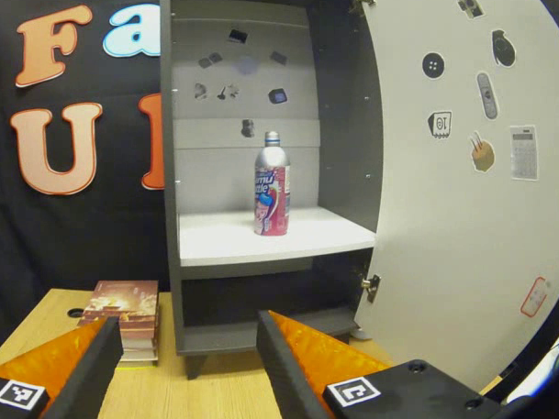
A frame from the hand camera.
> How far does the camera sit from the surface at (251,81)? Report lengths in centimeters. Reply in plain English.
From where the picture was taken, the surface at (251,81) is about 67.8 cm away.
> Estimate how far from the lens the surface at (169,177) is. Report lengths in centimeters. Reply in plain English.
The surface at (169,177) has a depth from the camera of 36.7 cm.
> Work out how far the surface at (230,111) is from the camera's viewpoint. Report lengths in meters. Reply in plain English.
From the viewpoint of this photo, the surface at (230,111) is 0.684 m away.
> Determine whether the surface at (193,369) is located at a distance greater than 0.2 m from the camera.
yes
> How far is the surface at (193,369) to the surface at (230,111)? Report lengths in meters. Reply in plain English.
The direct distance between the surface at (193,369) and the surface at (230,111) works out to 0.690 m.
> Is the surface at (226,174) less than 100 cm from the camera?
yes
